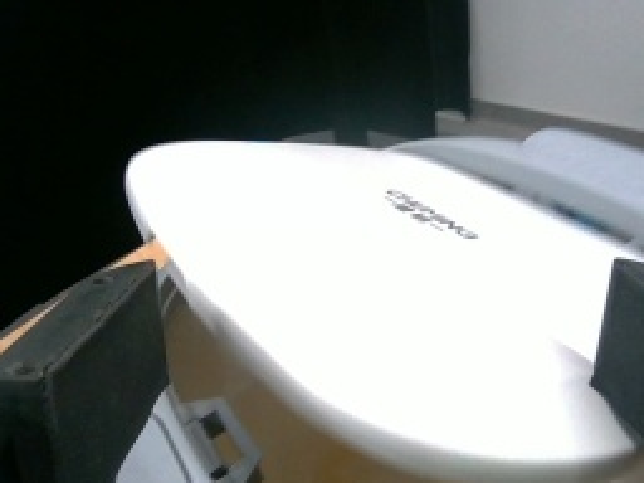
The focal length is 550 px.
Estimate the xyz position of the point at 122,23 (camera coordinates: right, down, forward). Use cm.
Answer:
(-41.4, -45.1, 115.0)

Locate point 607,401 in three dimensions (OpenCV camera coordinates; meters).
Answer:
(0.049, 0.027, 0.092)

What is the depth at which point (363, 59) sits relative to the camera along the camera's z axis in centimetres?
158.9

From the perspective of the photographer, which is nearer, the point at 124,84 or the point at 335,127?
the point at 124,84

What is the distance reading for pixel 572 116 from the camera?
1709 millimetres

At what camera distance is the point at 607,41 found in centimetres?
152.8

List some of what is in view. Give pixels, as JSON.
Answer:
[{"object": "white lid", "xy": [391, 298]}]

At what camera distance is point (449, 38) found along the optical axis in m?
1.705

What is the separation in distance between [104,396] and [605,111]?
1.845m

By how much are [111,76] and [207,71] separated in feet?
0.817

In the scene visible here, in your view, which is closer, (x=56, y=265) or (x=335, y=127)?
(x=56, y=265)

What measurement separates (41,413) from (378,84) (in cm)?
164.1

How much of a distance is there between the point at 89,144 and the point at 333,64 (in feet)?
2.535

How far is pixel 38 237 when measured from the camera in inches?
45.58

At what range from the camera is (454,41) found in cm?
171.7

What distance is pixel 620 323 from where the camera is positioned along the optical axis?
8.8 cm

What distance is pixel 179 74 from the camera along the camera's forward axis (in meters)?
1.287

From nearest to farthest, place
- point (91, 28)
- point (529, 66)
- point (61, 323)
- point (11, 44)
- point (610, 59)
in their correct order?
point (61, 323) → point (11, 44) → point (91, 28) → point (610, 59) → point (529, 66)
